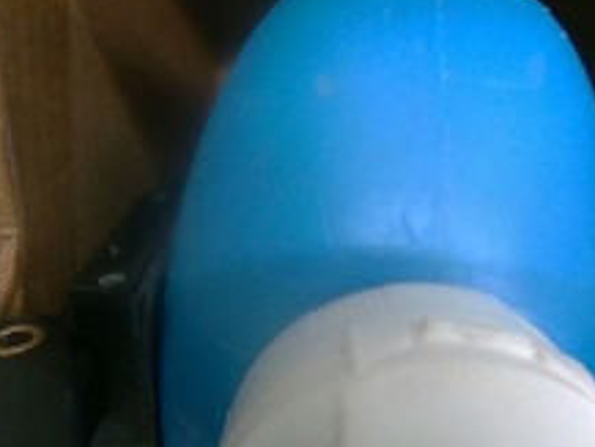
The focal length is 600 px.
Camera-to-blue bottle at x=398, y=171 range? Around 0.070m
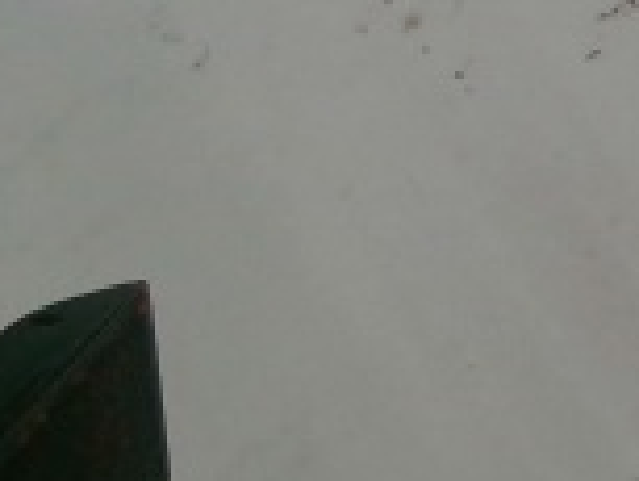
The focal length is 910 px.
Camera-to-scuffed white mat at x=603, y=186 range? Around 0.263m
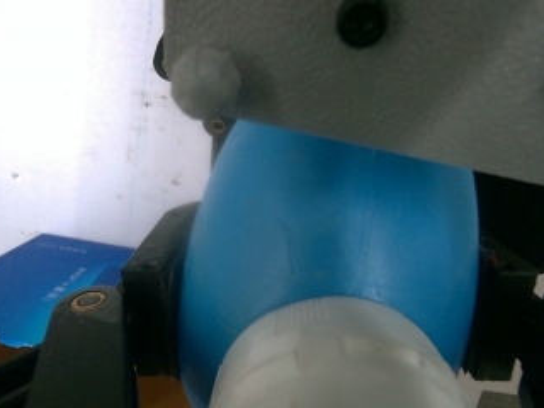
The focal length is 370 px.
Camera-to-pixel x=109, y=130 range? Around 0.345m
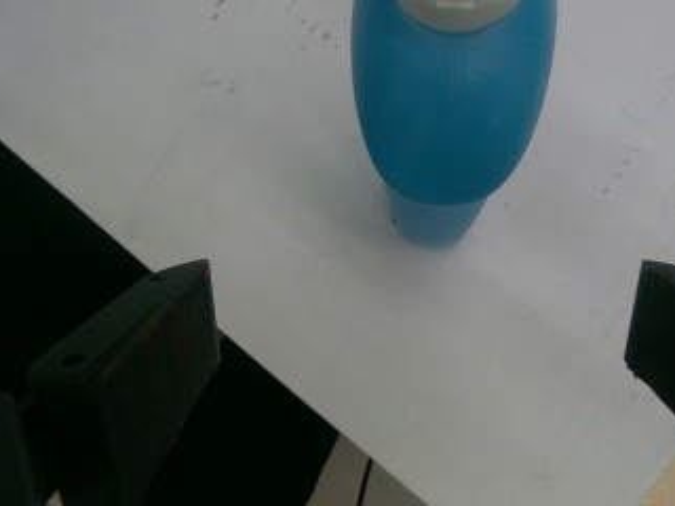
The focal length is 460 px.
Camera-to-pixel x=397, y=100 range? Around 0.112m
